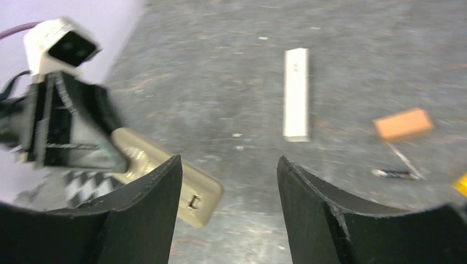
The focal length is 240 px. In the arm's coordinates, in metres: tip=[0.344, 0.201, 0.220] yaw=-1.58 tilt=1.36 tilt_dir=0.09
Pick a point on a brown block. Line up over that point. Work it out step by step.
Brown block: pixel (409, 125)
Going straight down, the gripper lands at: (300, 205)
Offset right in the image ≈ 0.141 m
Offset up in the image ≈ 0.077 m
Image right, in the arm's axes = (cos(yaw), sin(yaw)) = (cos(-1.58), sin(-1.58)) = (-0.009, -1.000)
Image up, in the arm's axes = (-sin(yaw), cos(yaw)) = (1.000, -0.009)
Move = offset right * image right + offset up * image up = 0.141 * (-0.009, -1.000) + 0.077 * (1.000, -0.009) = (0.076, -0.142) m
Target = tip + move = (0.344, 0.201) + (0.076, -0.142) = (0.420, 0.059) m
Length of the move = sqrt(0.076^2 + (-0.142)^2) = 0.161 m
Lined up already (within 0.02 m)? 0.161 >= 0.02, so no
